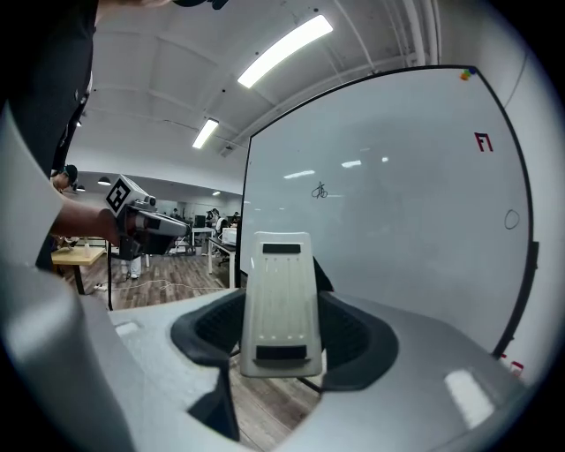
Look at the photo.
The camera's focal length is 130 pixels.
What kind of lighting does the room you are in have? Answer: The room is lit by long, bright light fixtures on the ceiling.
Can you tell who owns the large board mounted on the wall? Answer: No, I can't tell who owns it from the photo.
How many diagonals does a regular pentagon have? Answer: A regular pentagon has five diagonals.
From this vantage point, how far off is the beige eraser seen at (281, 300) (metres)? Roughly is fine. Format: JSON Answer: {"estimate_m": 0.08}
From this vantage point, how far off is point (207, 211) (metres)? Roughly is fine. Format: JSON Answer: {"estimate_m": 5.22}
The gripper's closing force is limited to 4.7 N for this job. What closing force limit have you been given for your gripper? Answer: My closing force is limited to 4.7 N.
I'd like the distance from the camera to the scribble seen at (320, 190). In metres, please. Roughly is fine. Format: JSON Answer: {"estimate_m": 0.50}
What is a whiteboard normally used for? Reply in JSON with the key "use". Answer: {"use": "writing and drawing with dry-erase markers"}
